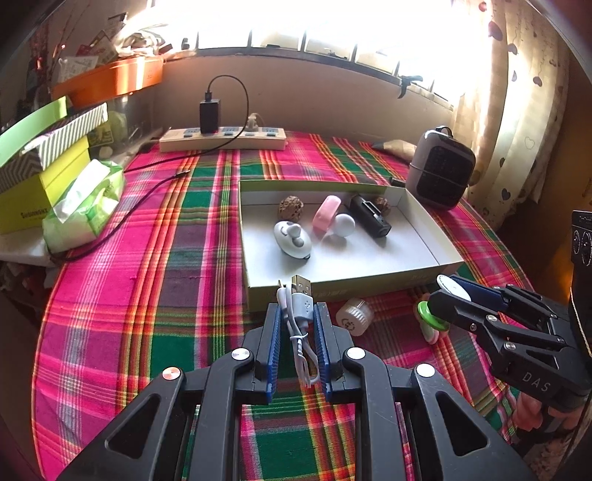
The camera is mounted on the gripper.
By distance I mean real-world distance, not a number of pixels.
Euclidean distance the spot at [336, 142] to the spot at [460, 201]: 33.7cm
d_depth(the spot at [336, 142], the spot at [196, 152]): 14.0cm
distant one of the spot at [206, 338], the spot at [113, 234]: the spot at [113, 234]
